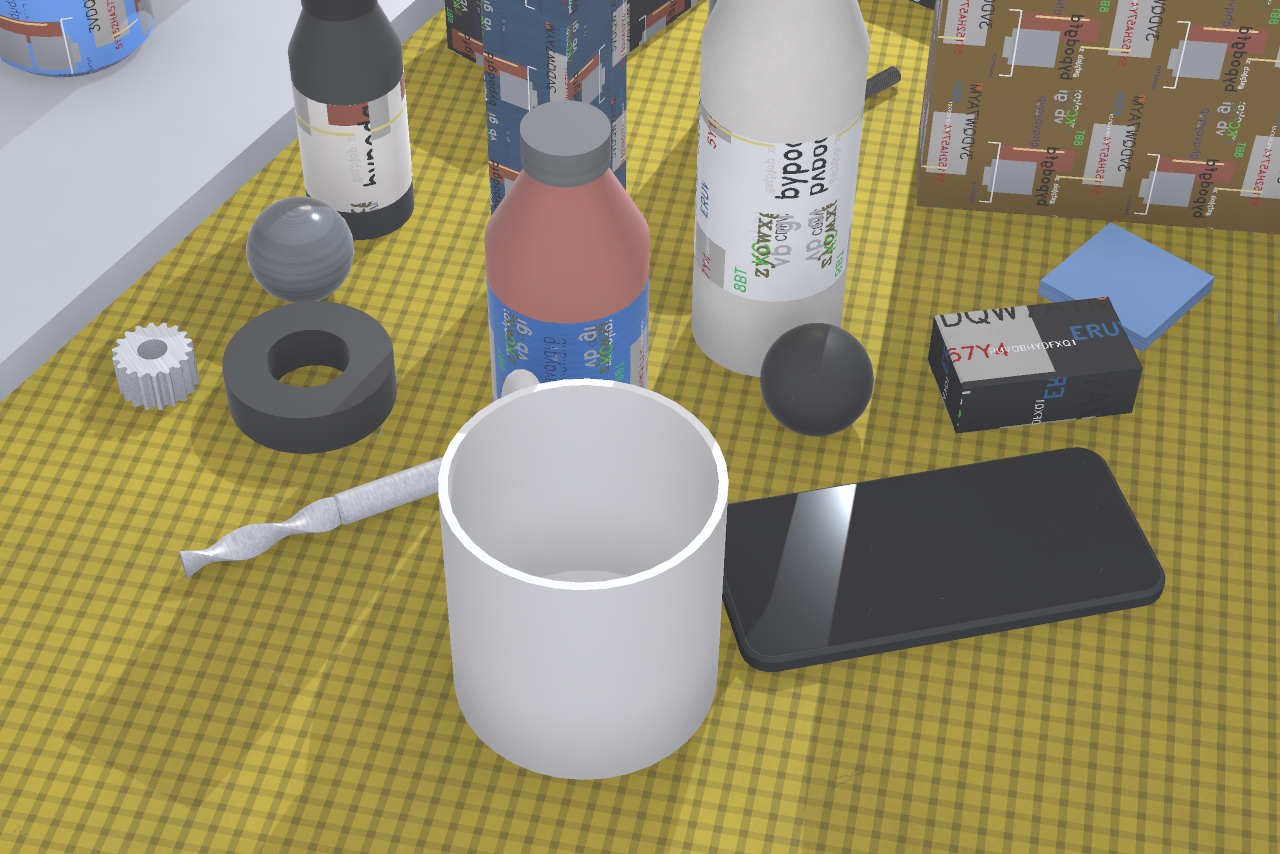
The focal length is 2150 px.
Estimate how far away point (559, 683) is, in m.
0.67
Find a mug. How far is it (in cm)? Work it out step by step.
Pixel: (583, 520)
Edges: (566, 778), (589, 379)
Size in pixels = sqrt((589 - 566)^2 + (778 - 379)^2) = 400 px
Real size ≈ 13.1 cm
Distance = focal length * real size / size in pixels = 2150 * 13.1 / 400 = 70.4 cm
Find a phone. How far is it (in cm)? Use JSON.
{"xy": [932, 558], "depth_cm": 76.5}
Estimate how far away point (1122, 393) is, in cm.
82.0
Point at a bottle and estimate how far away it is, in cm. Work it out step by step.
Pixel: (567, 258)
Edges: (485, 253), (649, 244)
Size in pixels = sqrt((649 - 485)^2 + (253 - 244)^2) = 164 px
Real size ≈ 5.6 cm
Distance = focal length * real size / size in pixels = 2150 * 5.6 / 164 = 73.4 cm
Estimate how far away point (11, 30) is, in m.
0.93
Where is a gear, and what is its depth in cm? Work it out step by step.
Pixel: (155, 366)
Edges: (116, 375), (194, 357)
Size in pixels = sqrt((194 - 116)^2 + (375 - 357)^2) = 80 px
Real size ≈ 3.0 cm
Distance = focal length * real size / size in pixels = 2150 * 3.0 / 80 = 80.6 cm
